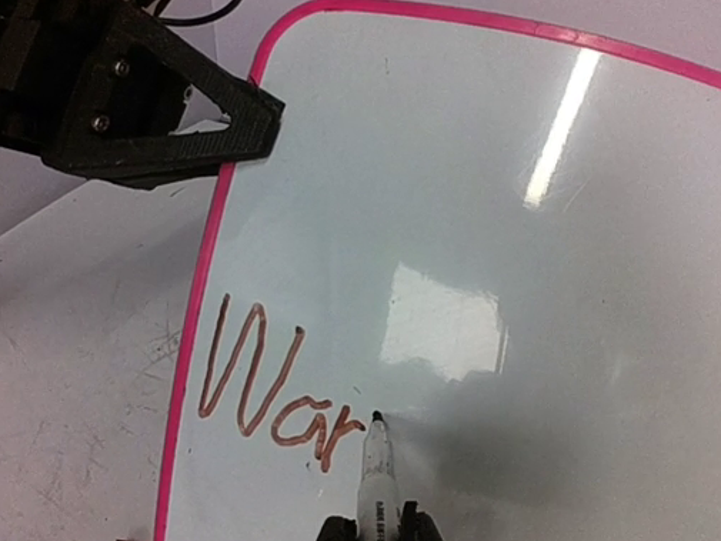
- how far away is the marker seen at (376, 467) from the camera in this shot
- 11.5 cm
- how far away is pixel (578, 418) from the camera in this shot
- 13.0 cm
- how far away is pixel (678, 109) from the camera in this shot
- 12.0 cm
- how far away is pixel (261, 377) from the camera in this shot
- 16.1 cm
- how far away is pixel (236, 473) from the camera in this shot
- 16.4 cm
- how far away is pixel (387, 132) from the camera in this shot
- 14.9 cm
